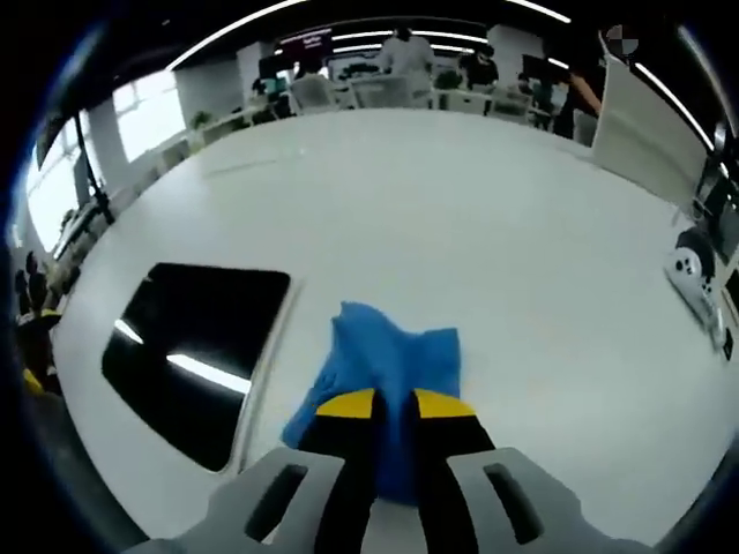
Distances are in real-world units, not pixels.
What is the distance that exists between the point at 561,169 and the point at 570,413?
19.74 inches

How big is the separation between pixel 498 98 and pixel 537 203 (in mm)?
2759

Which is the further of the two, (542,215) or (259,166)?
(259,166)

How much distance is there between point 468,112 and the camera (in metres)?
2.018

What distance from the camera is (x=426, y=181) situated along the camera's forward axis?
0.291 metres

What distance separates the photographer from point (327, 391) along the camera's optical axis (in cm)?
11.7

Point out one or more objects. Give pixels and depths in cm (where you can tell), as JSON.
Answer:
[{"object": "blue cloth", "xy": [387, 358], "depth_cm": 11.7}, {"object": "mirror", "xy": [194, 352]}]

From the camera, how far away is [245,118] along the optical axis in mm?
3056

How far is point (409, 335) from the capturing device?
0.418 ft

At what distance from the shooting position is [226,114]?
3.571 meters

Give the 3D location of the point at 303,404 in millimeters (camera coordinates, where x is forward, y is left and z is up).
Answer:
(118, 45, -68)

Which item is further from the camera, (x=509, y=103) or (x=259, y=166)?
(x=509, y=103)

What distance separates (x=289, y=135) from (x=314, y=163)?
12.48 inches

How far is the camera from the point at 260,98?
2755 mm

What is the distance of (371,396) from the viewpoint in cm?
9.6

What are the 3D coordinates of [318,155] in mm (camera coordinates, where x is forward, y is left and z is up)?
(389, 118, 232)

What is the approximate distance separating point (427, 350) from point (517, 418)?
0.070 meters
